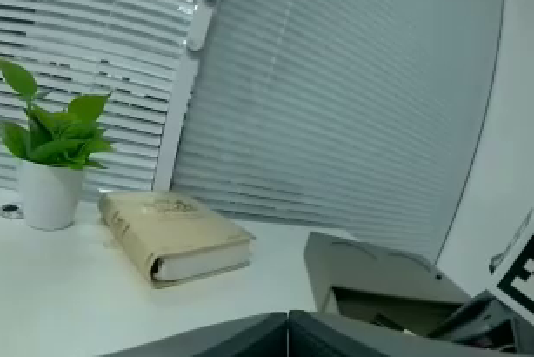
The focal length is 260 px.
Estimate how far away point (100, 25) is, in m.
0.351
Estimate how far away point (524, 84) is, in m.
0.806
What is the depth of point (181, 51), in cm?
42.2
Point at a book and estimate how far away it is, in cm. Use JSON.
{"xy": [173, 235], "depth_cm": 30.2}
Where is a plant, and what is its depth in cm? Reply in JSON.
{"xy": [65, 140], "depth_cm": 28.3}
